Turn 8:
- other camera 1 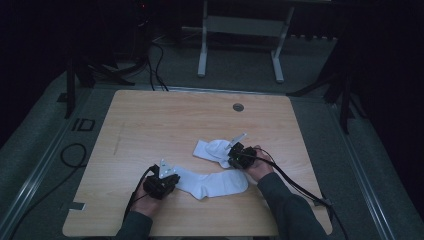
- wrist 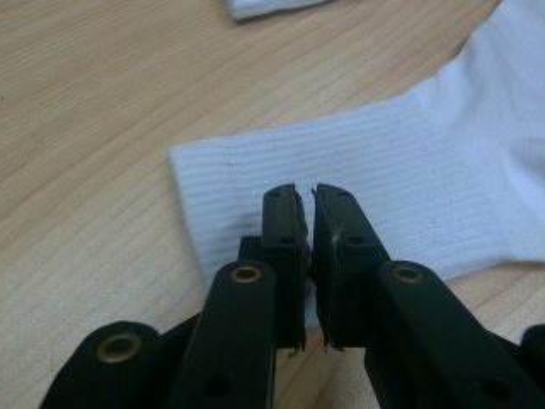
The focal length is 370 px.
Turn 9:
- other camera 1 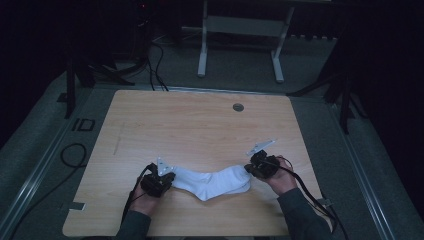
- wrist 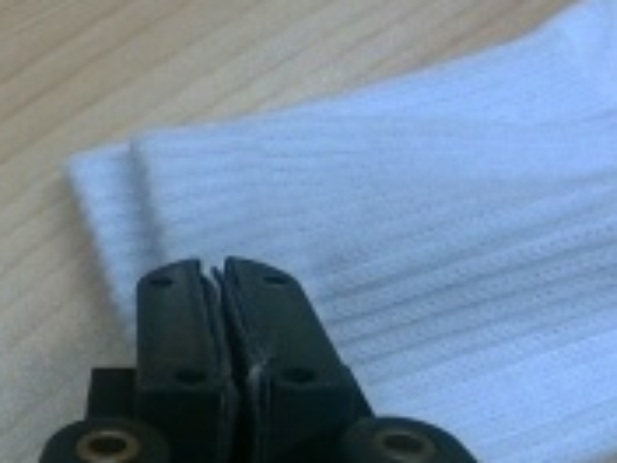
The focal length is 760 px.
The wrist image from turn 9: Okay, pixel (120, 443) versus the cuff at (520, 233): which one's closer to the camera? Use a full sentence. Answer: Between the cuff at (520, 233) and pixel (120, 443), the nearer to the camera turns out to be pixel (120, 443).
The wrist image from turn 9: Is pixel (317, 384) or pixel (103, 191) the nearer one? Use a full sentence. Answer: Between pixel (317, 384) and pixel (103, 191), the one that comes first in depth is pixel (317, 384).
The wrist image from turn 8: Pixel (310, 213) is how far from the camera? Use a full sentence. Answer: The distance from the camera to pixel (310, 213) is 0.112 metres.
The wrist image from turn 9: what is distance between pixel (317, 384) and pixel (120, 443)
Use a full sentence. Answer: Between pixel (317, 384) and pixel (120, 443), the distance is 0.020 metres.
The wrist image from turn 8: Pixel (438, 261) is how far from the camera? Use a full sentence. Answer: Looking through the camera, pixel (438, 261) is about 0.119 metres away.
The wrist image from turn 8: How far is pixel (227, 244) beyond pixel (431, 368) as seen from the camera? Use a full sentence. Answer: The extra depth of pixel (227, 244) over pixel (431, 368) is 0.068 metres.
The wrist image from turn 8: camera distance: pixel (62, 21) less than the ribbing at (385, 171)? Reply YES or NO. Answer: NO
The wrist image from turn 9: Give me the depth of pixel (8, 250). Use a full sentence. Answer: Pixel (8, 250) sits 0.126 metres from the camera.
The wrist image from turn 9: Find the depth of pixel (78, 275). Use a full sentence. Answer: The distance between the camera and pixel (78, 275) comes out to 0.124 metres.
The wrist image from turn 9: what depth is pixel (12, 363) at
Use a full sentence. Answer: Along the camera's viewing axis, pixel (12, 363) is 0.116 metres out.
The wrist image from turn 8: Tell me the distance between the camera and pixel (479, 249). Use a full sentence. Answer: Pixel (479, 249) has a depth from the camera of 0.120 metres.
